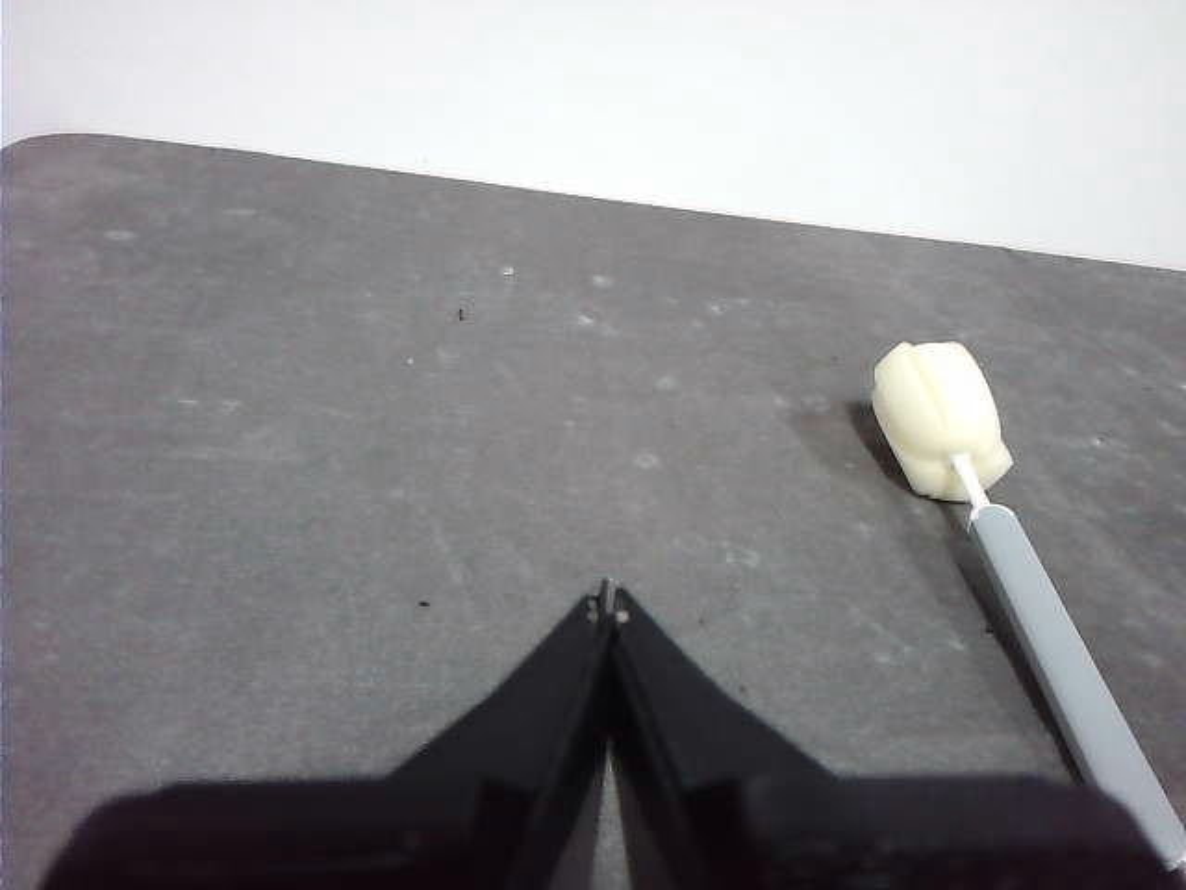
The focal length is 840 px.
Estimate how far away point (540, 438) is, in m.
0.393
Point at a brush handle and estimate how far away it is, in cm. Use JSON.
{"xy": [1097, 733], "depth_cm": 27.3}
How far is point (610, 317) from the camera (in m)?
0.523
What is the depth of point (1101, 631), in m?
0.341
